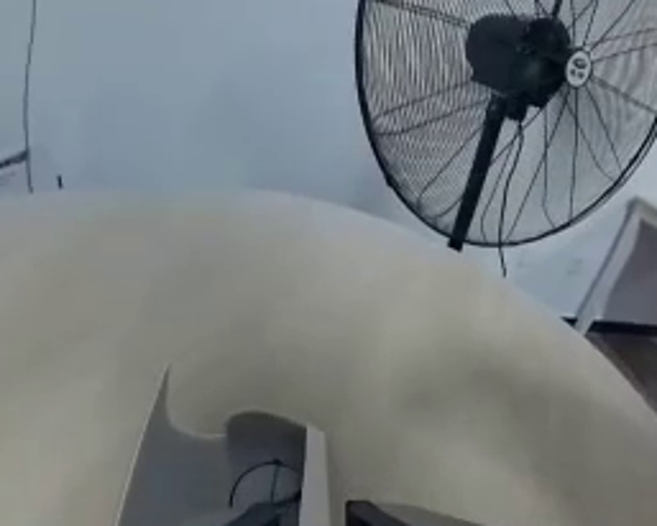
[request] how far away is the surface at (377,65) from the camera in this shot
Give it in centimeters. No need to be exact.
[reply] 65 centimeters
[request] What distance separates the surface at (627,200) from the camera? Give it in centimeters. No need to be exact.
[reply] 147 centimeters
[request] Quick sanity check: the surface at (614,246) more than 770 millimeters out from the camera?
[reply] Yes
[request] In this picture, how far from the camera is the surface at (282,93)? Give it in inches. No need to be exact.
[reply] 47 inches
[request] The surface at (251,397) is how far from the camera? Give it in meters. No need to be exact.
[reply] 0.25 meters
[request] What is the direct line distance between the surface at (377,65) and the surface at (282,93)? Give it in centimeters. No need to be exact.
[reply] 61 centimeters
